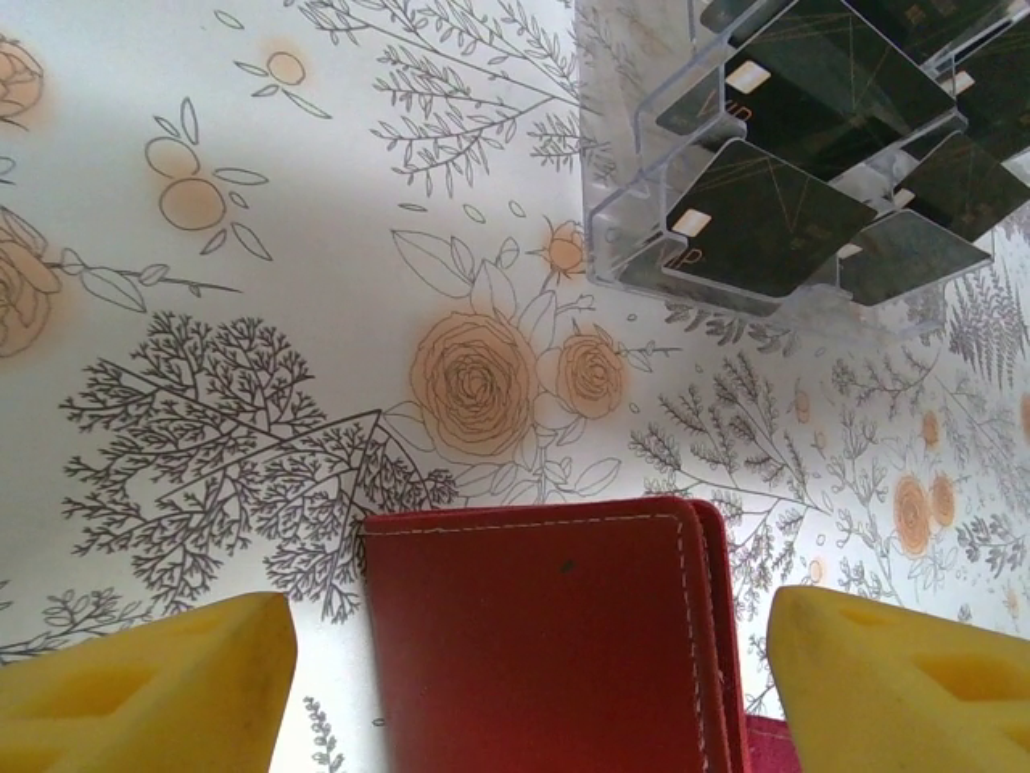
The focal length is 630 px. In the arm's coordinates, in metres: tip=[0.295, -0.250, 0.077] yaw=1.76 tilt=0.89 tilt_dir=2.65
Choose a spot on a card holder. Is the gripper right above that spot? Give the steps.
Card holder: at (539, 644)
Spot straight below the gripper: (380, 587)
Gap right in the picture ≈ 0.016 m
Gap up in the picture ≈ -0.008 m
Picture right, in the arm's axes = (cos(yaw), sin(yaw)) = (cos(1.76), sin(1.76)) = (-0.188, 0.982)
Picture up, in the arm's axes = (-sin(yaw), cos(yaw)) = (-0.982, -0.188)
Move = gap right * picture right + gap up * picture up = 0.016 * (-0.188, 0.982) + (-0.008) * (-0.982, -0.188) = (0.005, 0.017) m
Goal = tip + move = (0.295, -0.250) + (0.005, 0.017) = (0.300, -0.233) m
Distance to move = sqrt(0.005^2 + 0.017^2) = 0.018 m
Lined up (within 0.02 m)? 0.018 < 0.02, so yes
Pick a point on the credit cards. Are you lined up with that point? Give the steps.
Credit cards: at (755, 218)
Spot straight below the gripper: (380, 587)
Gap right in the picture ≈ 0.109 m
Gap up in the picture ≈ 0.105 m
Picture right, in the arm's axes = (cos(yaw), sin(yaw)) = (cos(1.76), sin(1.76)) = (-0.188, 0.982)
Picture up, in the arm's axes = (-sin(yaw), cos(yaw)) = (-0.982, -0.188)
Move = gap right * picture right + gap up * picture up = 0.109 * (-0.188, 0.982) + 0.105 * (-0.982, -0.188) = (-0.124, 0.087) m
Goal = tip + move = (0.295, -0.250) + (-0.124, 0.087) = (0.171, -0.163) m
Distance to move = sqrt((-0.124)^2 + 0.087^2) = 0.151 m
Lined up (within 0.02 m)? 0.151 >= 0.02, so no
